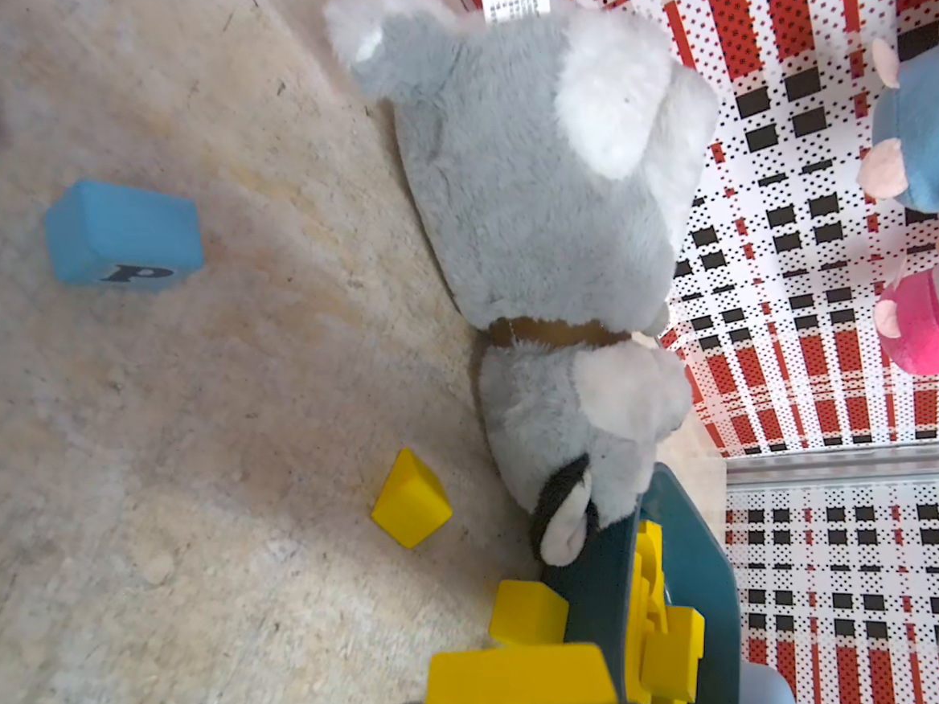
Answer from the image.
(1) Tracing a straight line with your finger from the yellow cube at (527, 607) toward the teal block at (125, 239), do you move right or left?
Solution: left
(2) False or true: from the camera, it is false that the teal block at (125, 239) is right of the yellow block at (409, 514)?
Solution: true
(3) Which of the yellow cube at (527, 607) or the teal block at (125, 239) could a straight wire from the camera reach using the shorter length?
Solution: the teal block
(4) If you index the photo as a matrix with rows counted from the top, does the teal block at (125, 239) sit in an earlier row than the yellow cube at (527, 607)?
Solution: yes
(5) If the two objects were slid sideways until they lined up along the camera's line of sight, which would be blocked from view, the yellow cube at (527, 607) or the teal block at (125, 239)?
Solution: the yellow cube
